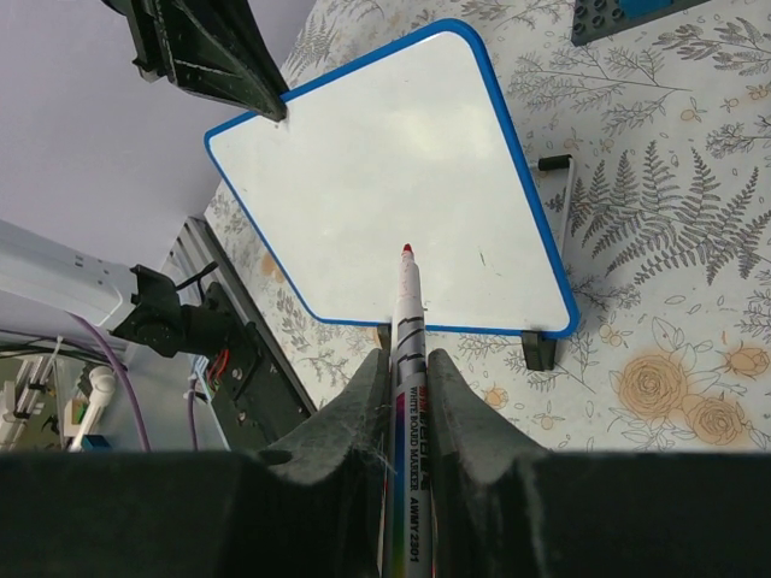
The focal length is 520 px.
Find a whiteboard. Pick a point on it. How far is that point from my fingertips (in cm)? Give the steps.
Where the fingertips would meet: pixel (409, 359), depth ≈ 14.9 cm
Whiteboard: pixel (387, 167), depth ≈ 35.0 cm
Ahead = object depth − fingertip depth = 35.0 − 14.9 = 20.1 cm
Right of the fingertips ≈ -1.6 cm
Down from the fingertips ≈ -10.4 cm
Total distance = √(ahead² + right² + down²) = √(20.1² + (-1.6)² + (-10.4)²) = 22.7 cm
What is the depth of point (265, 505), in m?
0.038
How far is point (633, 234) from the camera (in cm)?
36.3
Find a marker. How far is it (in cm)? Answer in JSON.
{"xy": [408, 517], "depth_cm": 10.3}
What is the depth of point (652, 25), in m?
0.393
